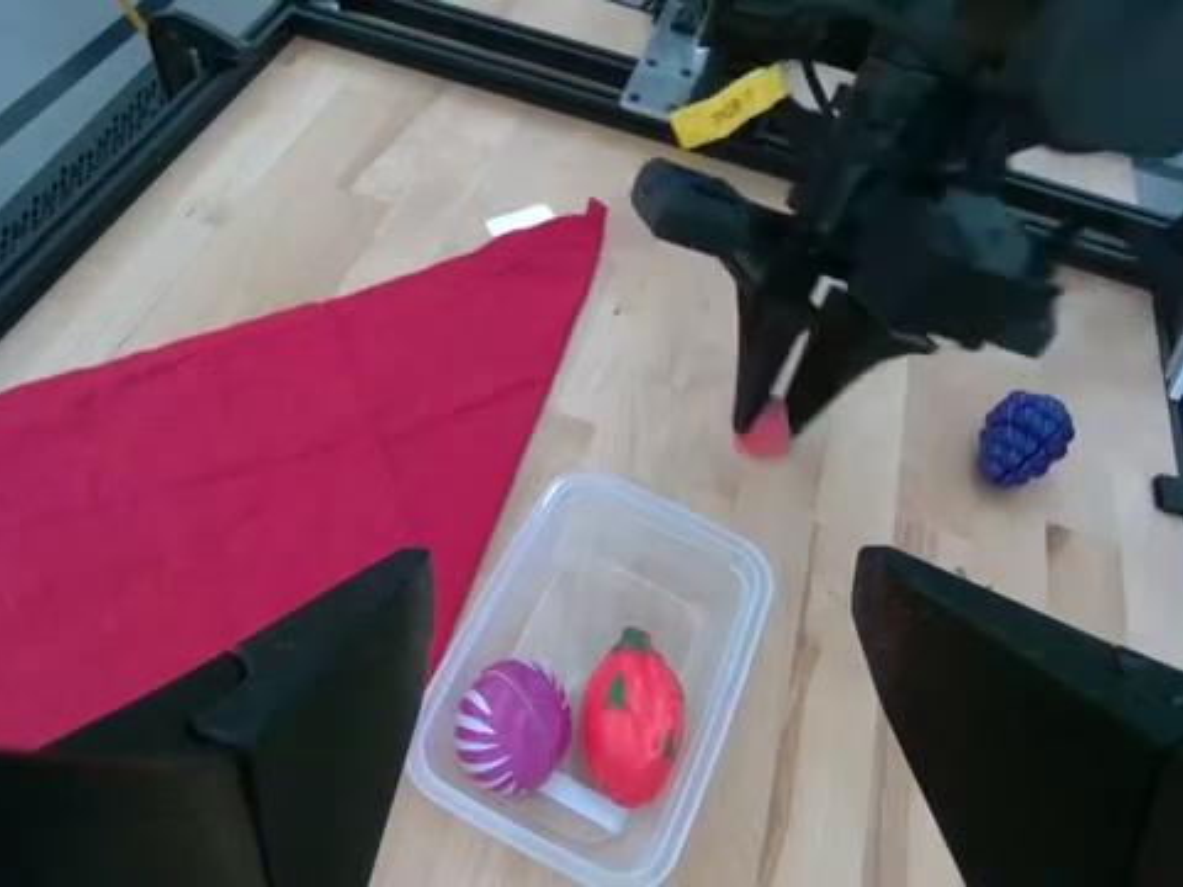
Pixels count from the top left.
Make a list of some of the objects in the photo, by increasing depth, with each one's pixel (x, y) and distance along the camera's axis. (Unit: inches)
- purple striped ball: [513, 728]; 13.3 in
- red toy fruit: [632, 715]; 13.7 in
- clear plastic container: [595, 555]; 17.2 in
- dark blue ball: [1026, 434]; 18.7 in

